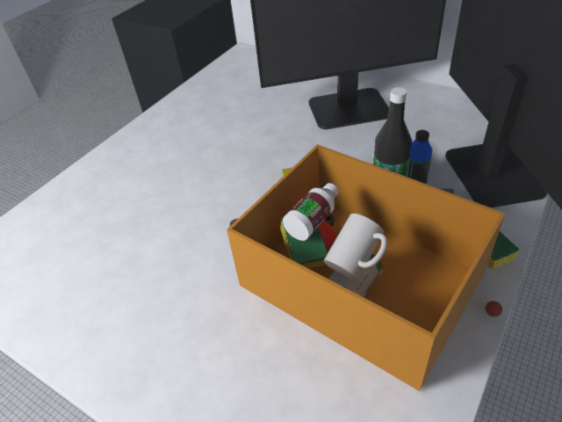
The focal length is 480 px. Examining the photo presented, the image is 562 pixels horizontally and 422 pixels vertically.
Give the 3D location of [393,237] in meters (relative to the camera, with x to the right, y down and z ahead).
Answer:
(0.248, 0.059, 1.047)

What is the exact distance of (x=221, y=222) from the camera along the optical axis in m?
1.127

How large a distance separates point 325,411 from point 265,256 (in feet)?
0.911

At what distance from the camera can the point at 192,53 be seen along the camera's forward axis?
2308 mm

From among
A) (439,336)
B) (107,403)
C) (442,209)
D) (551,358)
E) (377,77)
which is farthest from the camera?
(551,358)

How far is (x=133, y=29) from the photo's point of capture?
2.272 meters

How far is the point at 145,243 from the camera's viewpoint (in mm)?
1098

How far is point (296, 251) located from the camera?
2.982 feet

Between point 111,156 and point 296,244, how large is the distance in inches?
27.81

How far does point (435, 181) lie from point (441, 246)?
0.240 m

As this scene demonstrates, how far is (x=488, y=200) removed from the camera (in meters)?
1.097

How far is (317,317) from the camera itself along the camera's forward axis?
0.867 m

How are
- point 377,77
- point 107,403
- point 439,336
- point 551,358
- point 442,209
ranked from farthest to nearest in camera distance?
point 551,358
point 377,77
point 442,209
point 107,403
point 439,336

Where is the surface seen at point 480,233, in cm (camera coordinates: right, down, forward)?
(37.7, 4.2, 90.0)

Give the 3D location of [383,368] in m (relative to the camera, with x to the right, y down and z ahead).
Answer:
(0.179, 0.275, 0.832)

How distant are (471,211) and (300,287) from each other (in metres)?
0.348

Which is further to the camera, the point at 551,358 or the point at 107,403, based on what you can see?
the point at 551,358

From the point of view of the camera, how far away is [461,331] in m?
0.877

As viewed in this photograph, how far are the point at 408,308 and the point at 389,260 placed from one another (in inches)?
4.73

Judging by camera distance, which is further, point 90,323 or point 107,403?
point 90,323

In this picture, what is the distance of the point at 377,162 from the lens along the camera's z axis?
1.017 m

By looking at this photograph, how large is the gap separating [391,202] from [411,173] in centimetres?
16.7

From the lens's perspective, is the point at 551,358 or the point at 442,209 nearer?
the point at 442,209
